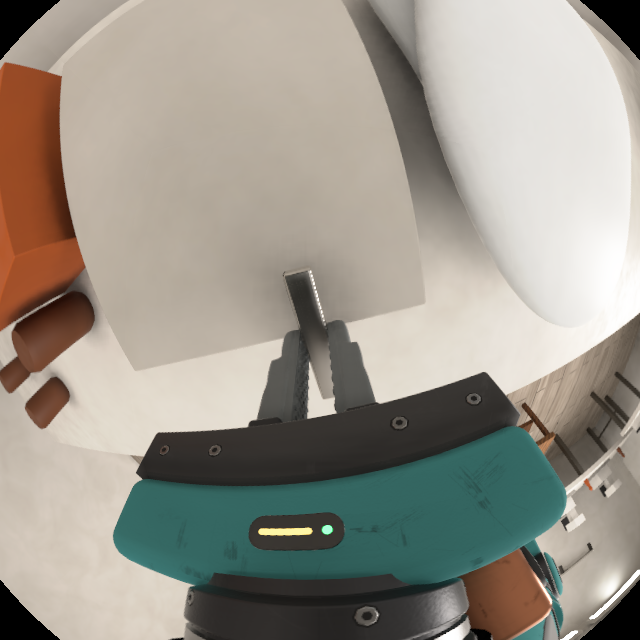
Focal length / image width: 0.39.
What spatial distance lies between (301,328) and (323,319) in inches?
0.53

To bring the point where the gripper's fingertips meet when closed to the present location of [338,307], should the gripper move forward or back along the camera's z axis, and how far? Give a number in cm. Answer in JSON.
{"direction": "forward", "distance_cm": 2.5}

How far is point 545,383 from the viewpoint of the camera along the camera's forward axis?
1.576m

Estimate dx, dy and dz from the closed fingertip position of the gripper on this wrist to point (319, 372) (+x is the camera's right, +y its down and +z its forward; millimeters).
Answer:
(1, 21, 1)

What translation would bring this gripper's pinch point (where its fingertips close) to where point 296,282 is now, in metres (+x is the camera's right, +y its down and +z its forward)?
(-0.011, -0.032, -0.024)

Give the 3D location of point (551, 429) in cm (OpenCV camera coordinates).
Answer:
(298.6, 141.2, 197.8)

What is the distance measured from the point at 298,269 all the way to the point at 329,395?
8.6 cm

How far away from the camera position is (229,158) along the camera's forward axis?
0.131 m

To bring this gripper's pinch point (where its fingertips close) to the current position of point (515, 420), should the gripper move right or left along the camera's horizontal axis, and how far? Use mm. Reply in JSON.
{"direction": "right", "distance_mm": 49}

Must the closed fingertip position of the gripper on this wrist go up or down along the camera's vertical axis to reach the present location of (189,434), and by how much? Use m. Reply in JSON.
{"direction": "down", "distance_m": 0.025}

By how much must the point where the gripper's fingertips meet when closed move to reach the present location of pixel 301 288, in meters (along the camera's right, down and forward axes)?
(-0.008, -0.029, -0.022)

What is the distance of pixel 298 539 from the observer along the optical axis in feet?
0.108

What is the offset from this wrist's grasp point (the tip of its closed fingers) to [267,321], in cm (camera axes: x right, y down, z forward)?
(-3.7, -1.1, 2.9)

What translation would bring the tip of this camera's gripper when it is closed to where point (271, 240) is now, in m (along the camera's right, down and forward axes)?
(-0.031, -0.064, 0.004)

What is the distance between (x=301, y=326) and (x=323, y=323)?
0.041 ft

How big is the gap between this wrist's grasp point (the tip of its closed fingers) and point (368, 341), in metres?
0.189

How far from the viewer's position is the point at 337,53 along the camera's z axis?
9.8 centimetres

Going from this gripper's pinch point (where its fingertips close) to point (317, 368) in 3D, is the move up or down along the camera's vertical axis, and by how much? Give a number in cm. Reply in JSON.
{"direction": "down", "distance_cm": 1.8}

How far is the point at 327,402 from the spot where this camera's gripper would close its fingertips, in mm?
250

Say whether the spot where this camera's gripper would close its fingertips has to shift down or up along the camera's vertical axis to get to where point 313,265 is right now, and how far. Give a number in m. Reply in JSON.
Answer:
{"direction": "up", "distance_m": 0.049}
